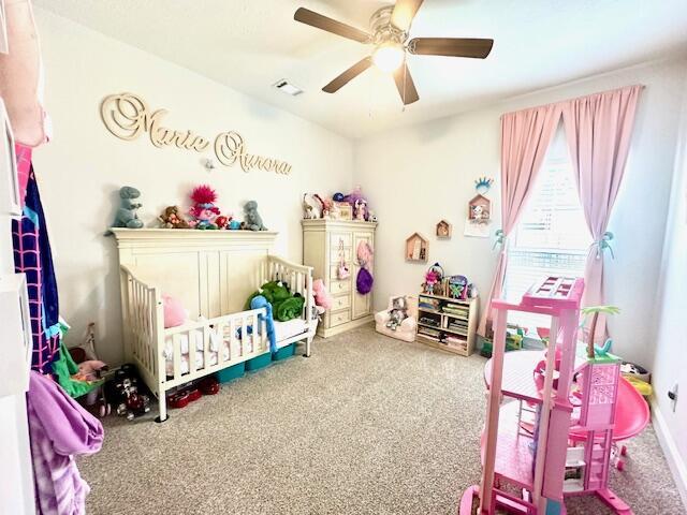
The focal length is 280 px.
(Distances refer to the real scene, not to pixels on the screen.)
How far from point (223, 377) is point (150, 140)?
6.45ft

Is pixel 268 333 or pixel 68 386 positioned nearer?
pixel 68 386

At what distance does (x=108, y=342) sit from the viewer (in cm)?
212

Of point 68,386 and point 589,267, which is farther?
point 589,267

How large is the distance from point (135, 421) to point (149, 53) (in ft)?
8.65

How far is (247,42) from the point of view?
78.5 inches

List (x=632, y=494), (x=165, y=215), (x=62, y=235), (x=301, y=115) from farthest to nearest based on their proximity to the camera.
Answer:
1. (x=301, y=115)
2. (x=165, y=215)
3. (x=62, y=235)
4. (x=632, y=494)

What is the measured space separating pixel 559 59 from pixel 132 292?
11.8ft

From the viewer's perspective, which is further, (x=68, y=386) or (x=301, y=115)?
(x=301, y=115)

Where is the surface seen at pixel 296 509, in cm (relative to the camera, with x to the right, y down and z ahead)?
(-20, 110, 123)

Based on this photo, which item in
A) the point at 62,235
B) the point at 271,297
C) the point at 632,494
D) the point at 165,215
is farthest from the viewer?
the point at 271,297

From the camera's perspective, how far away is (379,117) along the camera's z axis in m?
3.20

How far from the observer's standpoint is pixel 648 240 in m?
2.16

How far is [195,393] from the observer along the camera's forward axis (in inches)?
77.9

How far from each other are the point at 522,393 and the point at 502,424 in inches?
19.5

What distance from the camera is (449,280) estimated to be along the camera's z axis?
3084 millimetres

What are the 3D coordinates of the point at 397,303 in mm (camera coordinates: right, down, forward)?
(664, 558, 3436)

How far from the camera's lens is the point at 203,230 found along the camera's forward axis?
2432 mm

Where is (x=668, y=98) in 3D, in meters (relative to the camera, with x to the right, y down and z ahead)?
(2.37, -1.16, 2.05)

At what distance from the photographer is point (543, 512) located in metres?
1.01

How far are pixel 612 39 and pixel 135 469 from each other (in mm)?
3791

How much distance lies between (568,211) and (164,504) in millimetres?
3412

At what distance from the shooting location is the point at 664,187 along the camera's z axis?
2.09 m
